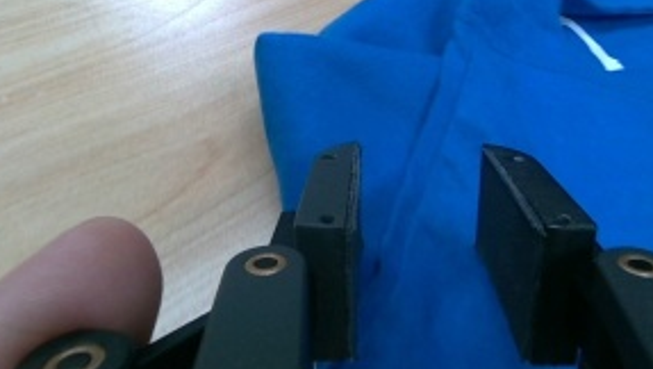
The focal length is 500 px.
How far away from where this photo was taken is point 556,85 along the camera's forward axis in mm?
159

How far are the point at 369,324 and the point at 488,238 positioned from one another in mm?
30

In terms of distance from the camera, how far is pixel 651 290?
0.196 feet

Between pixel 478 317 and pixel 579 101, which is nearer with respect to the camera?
pixel 478 317

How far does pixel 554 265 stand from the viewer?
0.071 meters

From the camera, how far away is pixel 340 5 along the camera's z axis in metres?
0.181

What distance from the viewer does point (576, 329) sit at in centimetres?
7.4

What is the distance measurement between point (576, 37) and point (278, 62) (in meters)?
0.121

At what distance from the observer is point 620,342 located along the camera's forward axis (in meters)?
0.057

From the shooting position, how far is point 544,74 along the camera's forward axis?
0.161 metres

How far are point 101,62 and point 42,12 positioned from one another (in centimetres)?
3.2

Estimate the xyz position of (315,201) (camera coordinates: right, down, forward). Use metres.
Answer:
(-0.002, 0.003, 0.080)

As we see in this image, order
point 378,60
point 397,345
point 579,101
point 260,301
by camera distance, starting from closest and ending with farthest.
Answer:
1. point 260,301
2. point 397,345
3. point 378,60
4. point 579,101

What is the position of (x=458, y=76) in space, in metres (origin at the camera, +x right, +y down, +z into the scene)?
(0.041, -0.034, 0.150)

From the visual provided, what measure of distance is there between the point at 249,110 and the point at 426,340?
0.091m

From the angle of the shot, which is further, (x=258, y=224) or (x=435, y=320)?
(x=258, y=224)

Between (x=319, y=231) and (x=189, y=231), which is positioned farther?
(x=189, y=231)

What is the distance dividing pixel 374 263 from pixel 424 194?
0.081ft

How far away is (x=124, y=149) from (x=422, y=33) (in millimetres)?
97

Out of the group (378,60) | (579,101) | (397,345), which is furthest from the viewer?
(579,101)

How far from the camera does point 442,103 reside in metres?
0.142

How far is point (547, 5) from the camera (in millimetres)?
170

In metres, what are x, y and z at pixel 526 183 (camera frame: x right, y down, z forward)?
(0.035, 0.000, 0.084)
